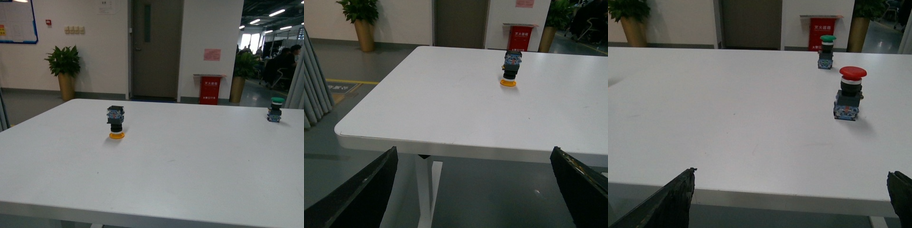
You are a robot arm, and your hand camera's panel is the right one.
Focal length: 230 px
The red-capped button seen at <850, 93> lies roughly 27.3 centimetres from the fingertips.
